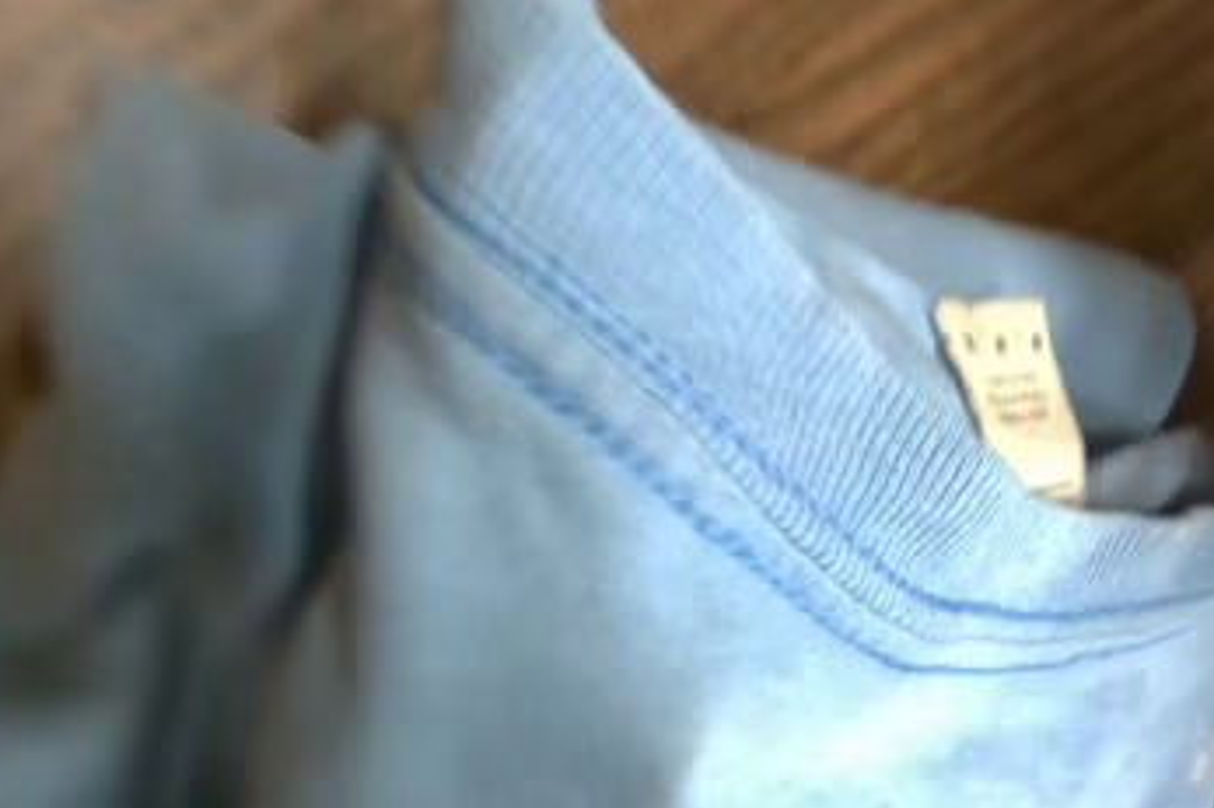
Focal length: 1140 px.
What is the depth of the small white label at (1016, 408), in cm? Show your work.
Actual size ≈ 3.0 cm
Opposite edges: (986, 302), (1042, 497)
Apparent size = √((1042 - 986)² + (497 - 302)²) = 203 px
Depth = focal length × actual size / apparent size = 1140 × 3.0 / 203 = 16.8 cm
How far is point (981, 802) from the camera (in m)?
0.183
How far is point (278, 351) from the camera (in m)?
0.137
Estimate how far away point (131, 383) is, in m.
0.132
